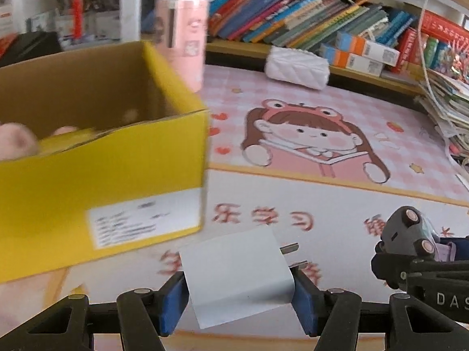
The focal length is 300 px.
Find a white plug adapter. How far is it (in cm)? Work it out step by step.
Location: (239, 281)
Edges: (188, 290), (286, 261)
Size in the image = √((286 − 188)² + (290 − 261)²) = 102 px
Real size ≈ 4.6 cm
Depth = focal length × real size / size in the image = 300 × 4.6 / 102 = 13.5 cm
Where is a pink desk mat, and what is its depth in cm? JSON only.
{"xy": [320, 189], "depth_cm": 33.2}
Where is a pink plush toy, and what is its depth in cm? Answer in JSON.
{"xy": [7, 141], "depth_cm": 17.7}
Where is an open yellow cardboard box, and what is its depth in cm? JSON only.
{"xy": [58, 184], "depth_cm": 16.3}
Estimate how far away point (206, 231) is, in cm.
26.5
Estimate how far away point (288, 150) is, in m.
0.38
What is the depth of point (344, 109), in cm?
52.0
